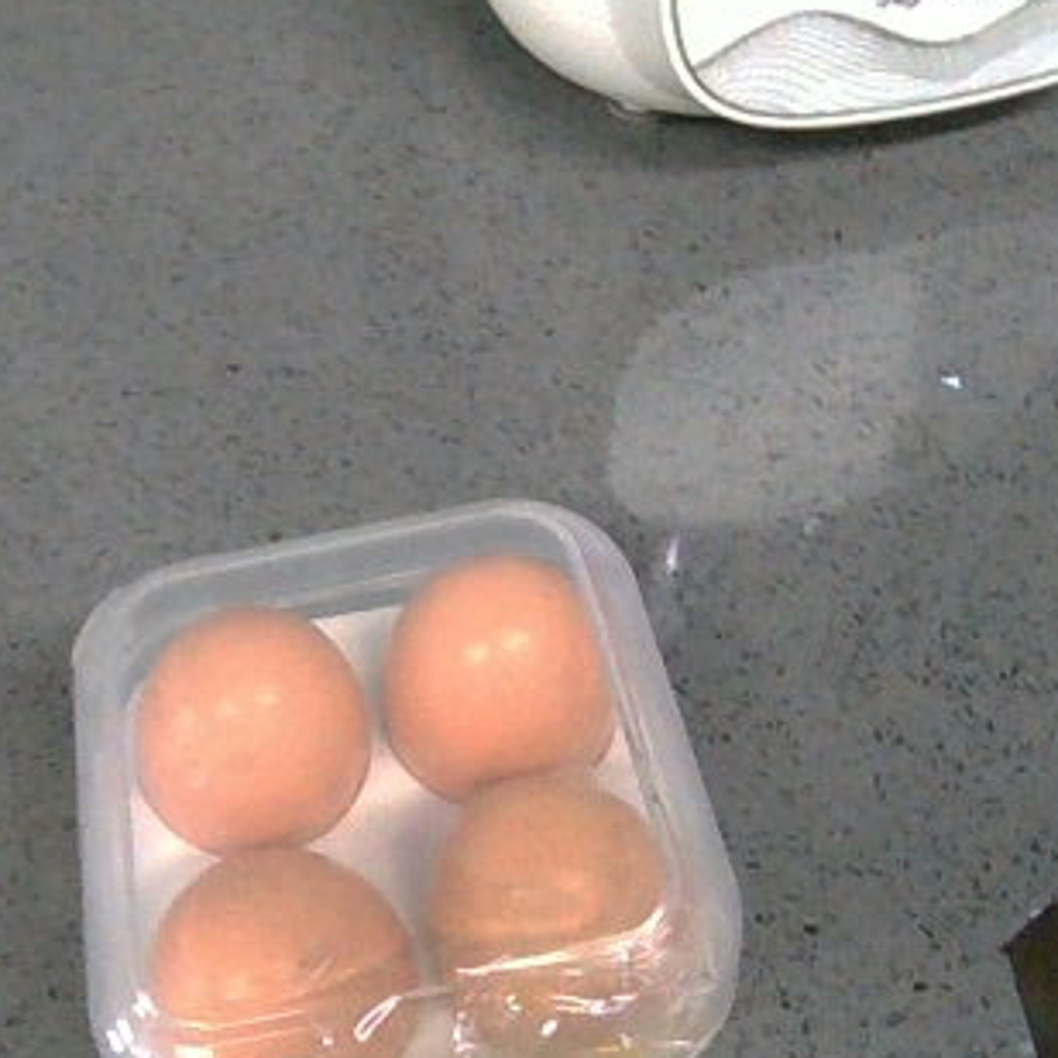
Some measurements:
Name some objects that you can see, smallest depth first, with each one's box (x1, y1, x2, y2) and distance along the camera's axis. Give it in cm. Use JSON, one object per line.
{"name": "orange ball", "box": [426, 773, 670, 1051], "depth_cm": 20.2}
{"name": "orange ball", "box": [137, 608, 371, 852], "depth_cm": 22.2}
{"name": "orange ball", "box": [385, 556, 615, 800], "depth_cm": 22.3}

